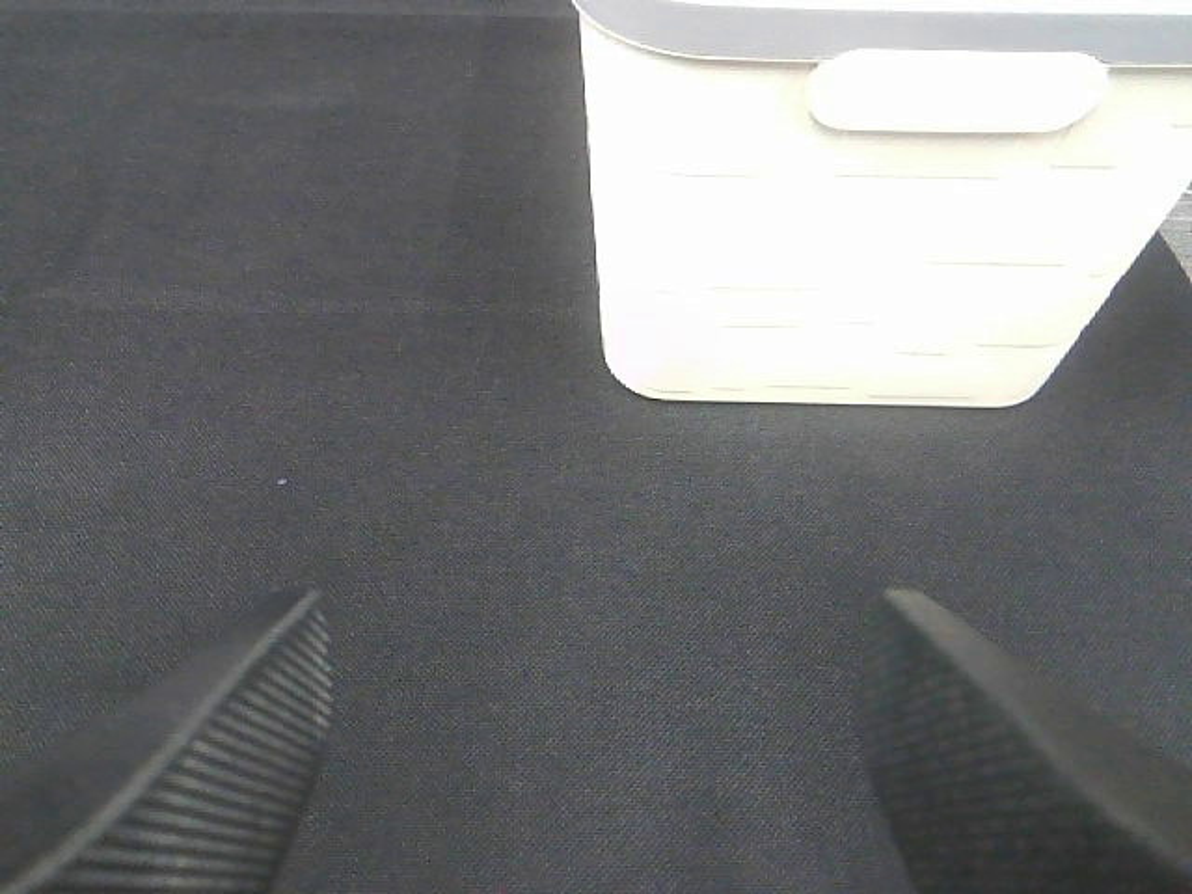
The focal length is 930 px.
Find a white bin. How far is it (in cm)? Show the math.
Position in the image: (876, 224)
Edges: (593, 203), (1174, 203)
Apparent span = 1174 - 593 = 581 px
True span ≈ 21.0 cm
Depth = focal length × true span / apparent span = 930 × 21.0 / 581 = 33.6 cm
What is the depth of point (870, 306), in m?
0.385
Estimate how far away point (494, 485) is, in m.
0.423
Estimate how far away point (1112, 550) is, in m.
0.403
